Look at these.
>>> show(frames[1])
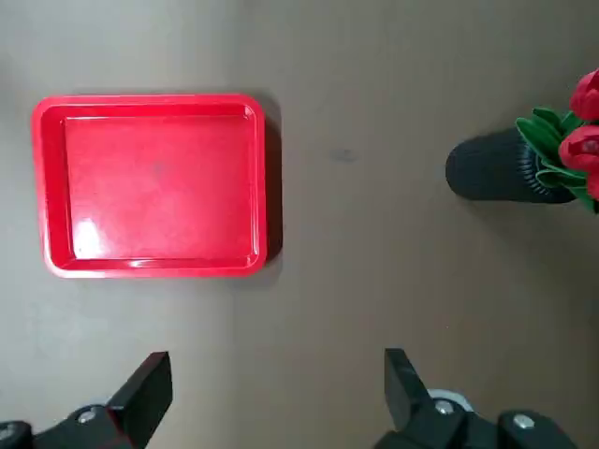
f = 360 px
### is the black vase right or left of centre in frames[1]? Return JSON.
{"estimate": "right"}

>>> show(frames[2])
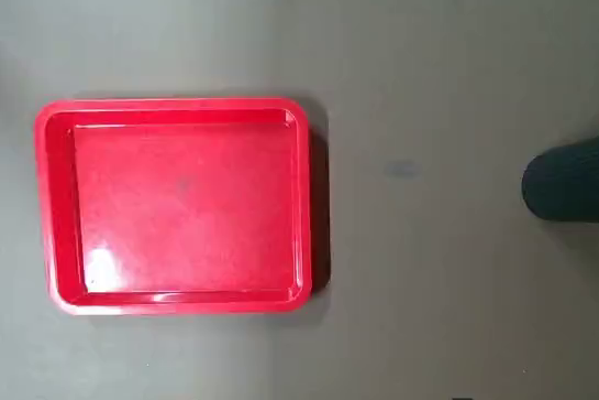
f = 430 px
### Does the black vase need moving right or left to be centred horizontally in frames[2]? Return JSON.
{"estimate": "left"}

